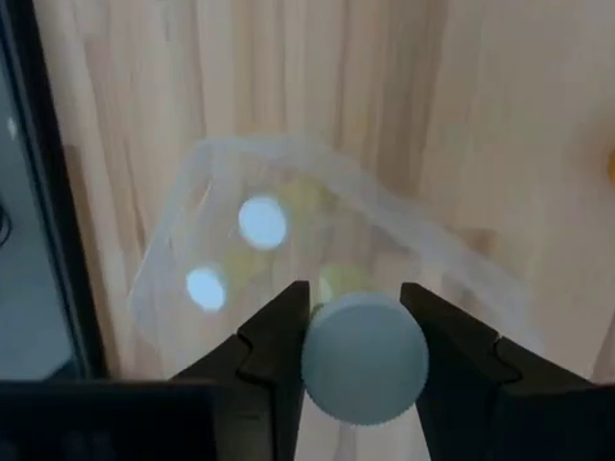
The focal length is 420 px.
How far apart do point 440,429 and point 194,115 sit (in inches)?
9.66

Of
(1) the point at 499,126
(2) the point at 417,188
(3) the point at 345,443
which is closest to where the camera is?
(1) the point at 499,126

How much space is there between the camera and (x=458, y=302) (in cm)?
25.2

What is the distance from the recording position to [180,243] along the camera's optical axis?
31.5 centimetres

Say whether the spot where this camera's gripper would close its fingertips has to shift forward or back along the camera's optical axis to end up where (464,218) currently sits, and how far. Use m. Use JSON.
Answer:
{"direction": "forward", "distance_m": 0.124}

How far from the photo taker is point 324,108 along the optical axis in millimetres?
240

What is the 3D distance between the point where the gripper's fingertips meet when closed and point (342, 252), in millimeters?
160

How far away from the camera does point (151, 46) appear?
26.6 cm

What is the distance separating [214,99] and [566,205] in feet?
0.697

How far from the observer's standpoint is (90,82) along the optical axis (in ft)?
0.963

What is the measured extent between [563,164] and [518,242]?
0.047 meters

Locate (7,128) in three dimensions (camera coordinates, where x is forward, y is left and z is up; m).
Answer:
(0.380, 0.270, 0.092)

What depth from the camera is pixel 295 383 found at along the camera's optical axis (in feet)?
0.265

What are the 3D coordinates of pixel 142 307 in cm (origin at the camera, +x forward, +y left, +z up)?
(35.5, 13.9, -6.6)

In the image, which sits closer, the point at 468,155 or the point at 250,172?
the point at 468,155

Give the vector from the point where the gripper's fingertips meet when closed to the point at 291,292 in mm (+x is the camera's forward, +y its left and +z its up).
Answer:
(-11, 18, 6)

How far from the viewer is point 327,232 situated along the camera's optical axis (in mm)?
268

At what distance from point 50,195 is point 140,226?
0.074 meters

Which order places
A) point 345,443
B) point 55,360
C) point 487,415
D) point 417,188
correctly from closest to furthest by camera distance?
point 487,415
point 417,188
point 345,443
point 55,360

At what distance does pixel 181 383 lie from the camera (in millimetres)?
38

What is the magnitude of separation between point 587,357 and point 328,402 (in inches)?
8.82

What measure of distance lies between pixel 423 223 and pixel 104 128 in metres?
0.232

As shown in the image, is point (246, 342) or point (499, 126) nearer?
point (246, 342)

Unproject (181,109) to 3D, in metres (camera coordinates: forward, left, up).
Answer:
(0.274, 0.082, 0.079)

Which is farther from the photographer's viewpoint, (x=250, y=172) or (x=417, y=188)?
(x=250, y=172)

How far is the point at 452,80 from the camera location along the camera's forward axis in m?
0.211

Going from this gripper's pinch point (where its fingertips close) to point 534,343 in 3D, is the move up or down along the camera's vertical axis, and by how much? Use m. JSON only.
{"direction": "down", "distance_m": 0.048}
